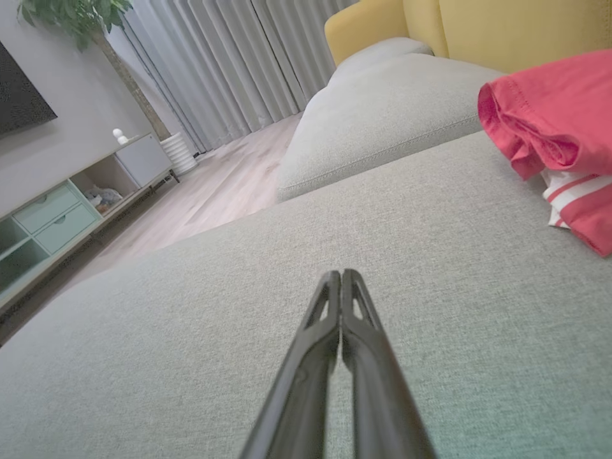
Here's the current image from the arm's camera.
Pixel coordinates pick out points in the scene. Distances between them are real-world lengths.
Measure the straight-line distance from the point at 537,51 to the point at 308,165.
~48.1 cm
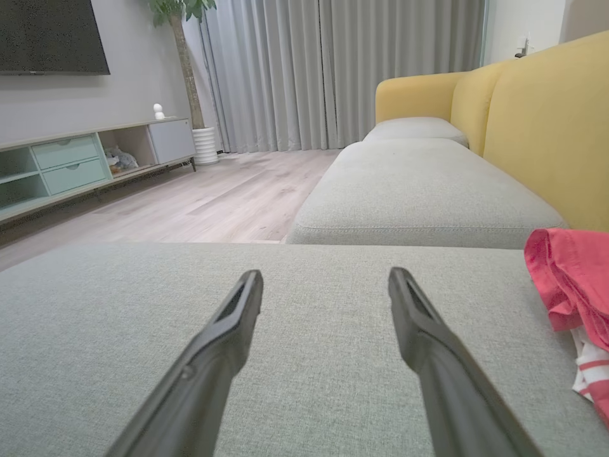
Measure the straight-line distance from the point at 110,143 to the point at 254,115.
~169.1 cm
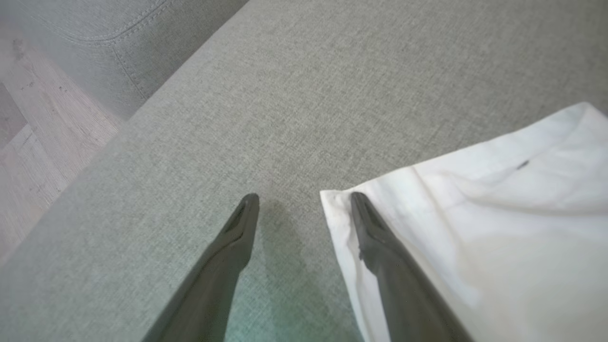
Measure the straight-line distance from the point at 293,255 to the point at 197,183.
~6.5 cm
